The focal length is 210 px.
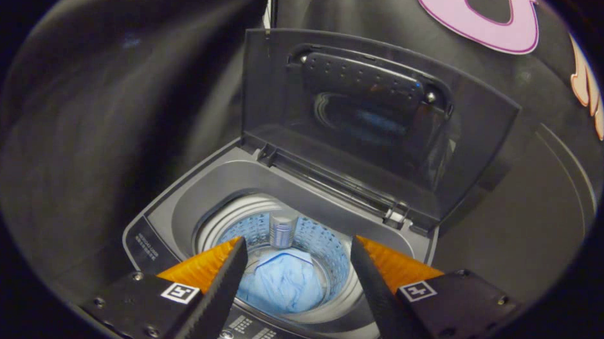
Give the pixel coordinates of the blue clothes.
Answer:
(283, 289)

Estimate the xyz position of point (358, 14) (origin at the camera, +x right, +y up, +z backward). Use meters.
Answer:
(0.107, 0.336, -0.282)

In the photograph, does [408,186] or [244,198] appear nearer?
[408,186]

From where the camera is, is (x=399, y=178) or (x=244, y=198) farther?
(x=244, y=198)

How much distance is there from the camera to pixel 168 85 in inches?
10.89

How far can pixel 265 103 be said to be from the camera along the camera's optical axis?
277 millimetres

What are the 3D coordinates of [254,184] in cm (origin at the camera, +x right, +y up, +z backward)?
(-7.9, -2.9, -34.4)

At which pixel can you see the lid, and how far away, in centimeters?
[364,119], 22.1 centimeters

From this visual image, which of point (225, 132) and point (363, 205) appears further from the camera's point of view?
point (225, 132)

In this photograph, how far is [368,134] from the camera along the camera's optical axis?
23.4 cm

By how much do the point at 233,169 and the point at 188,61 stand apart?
0.758 ft

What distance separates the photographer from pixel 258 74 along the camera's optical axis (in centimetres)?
25.1

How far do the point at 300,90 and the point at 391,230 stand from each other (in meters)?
0.242

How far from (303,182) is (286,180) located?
0.026 meters

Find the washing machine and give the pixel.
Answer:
(274, 221)

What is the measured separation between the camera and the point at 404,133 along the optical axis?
0.688ft

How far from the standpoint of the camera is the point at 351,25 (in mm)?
306

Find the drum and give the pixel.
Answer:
(300,241)

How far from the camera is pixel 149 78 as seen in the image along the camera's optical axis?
242 mm

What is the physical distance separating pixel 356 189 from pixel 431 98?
0.172 m

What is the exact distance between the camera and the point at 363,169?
276mm
